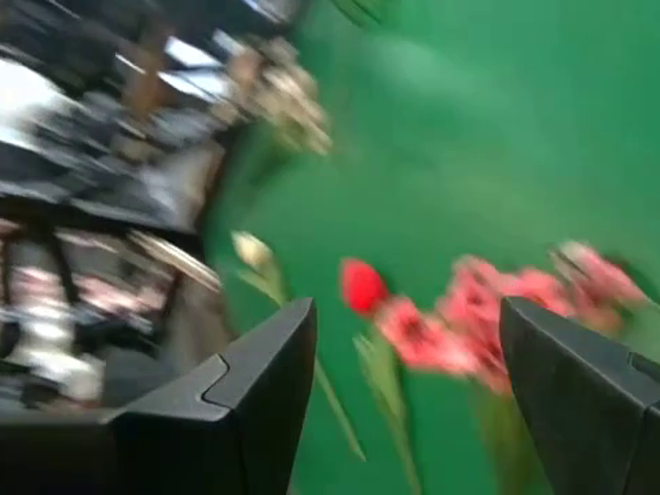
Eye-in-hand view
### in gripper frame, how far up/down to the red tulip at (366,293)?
Down: 0.112 metres.

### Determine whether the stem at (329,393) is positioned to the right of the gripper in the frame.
Nope.

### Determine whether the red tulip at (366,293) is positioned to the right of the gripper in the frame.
Nope.

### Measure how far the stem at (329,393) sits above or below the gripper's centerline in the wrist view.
Down: 0.210 metres.

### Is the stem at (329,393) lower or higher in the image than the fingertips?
Lower.

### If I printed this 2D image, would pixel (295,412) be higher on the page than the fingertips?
Nope.

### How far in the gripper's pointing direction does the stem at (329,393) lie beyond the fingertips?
0.229 metres.

